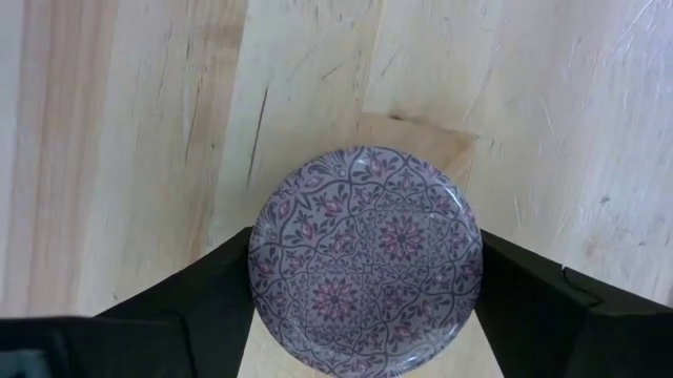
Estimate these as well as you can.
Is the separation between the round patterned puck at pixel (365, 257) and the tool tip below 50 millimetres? yes
